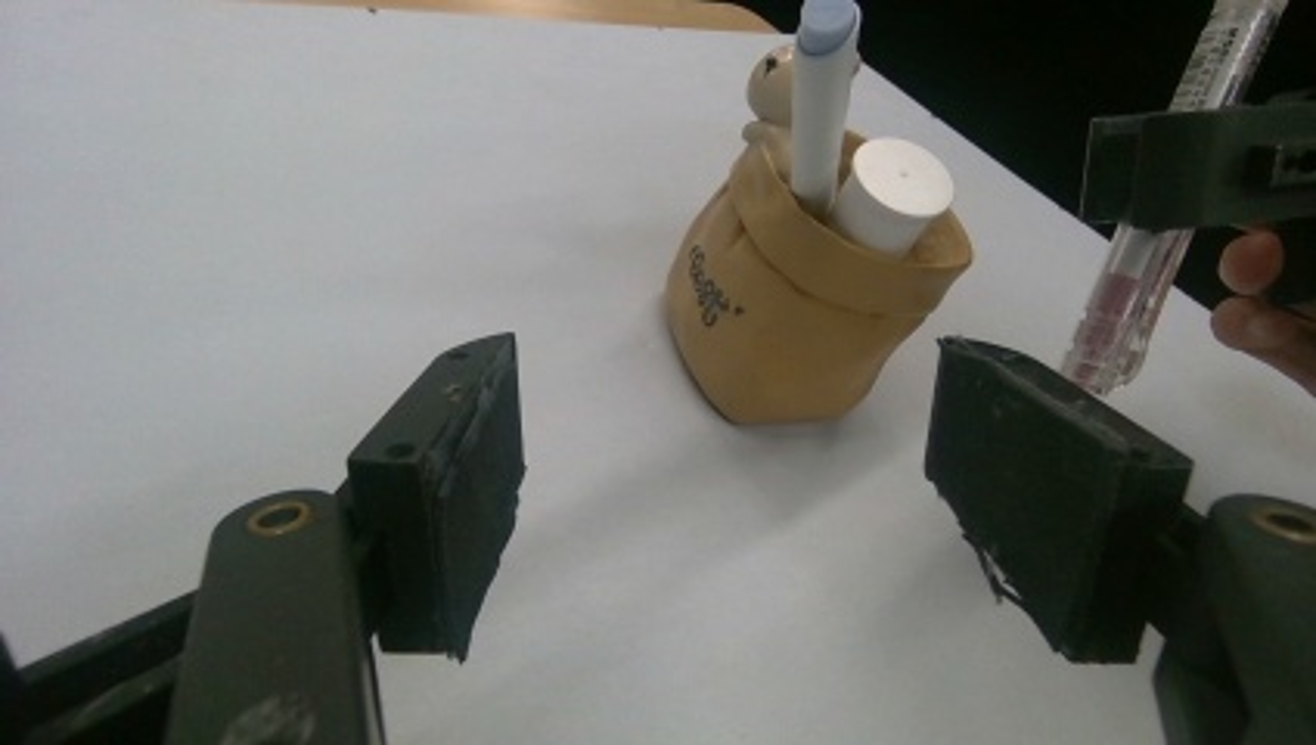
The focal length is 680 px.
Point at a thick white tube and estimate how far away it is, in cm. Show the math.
Location: (889, 190)
Endpoints: (869, 246), (919, 146)
Apparent size = sqrt((919 - 869)**2 + (246 - 146)**2) = 112 px
Real size ~ 2.9 cm
Distance from the camera = focal length * real size / apparent size = 680 * 2.9 / 112 = 17.6 cm
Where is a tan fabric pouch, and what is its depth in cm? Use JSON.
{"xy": [808, 305], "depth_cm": 18.9}
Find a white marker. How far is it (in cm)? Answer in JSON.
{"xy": [817, 85], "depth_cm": 14.2}
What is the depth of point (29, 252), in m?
0.184
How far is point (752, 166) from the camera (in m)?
0.197
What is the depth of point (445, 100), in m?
0.310
